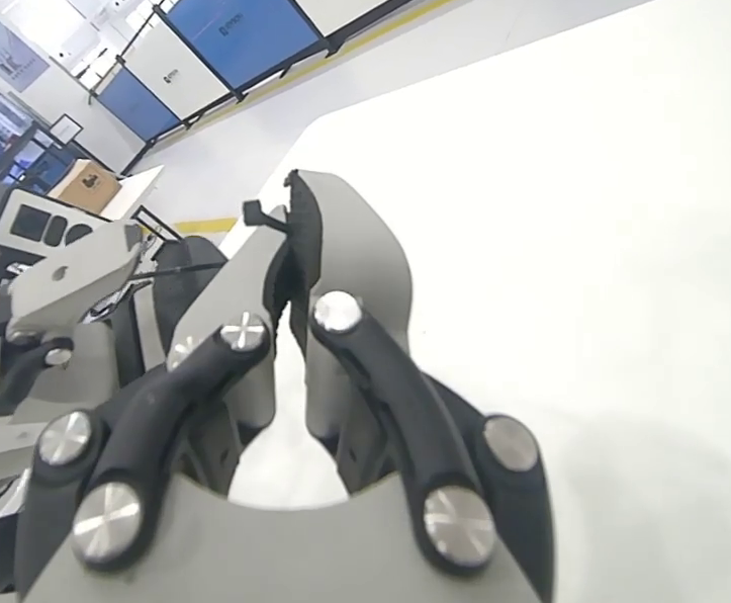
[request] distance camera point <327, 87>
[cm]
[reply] 247.5 centimetres
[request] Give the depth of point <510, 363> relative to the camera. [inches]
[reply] 10.7 inches
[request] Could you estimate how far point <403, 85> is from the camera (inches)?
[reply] 76.5 inches
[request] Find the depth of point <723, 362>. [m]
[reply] 0.217 metres
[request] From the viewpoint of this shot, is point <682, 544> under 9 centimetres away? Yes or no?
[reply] no
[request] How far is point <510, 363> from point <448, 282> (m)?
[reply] 0.075 metres
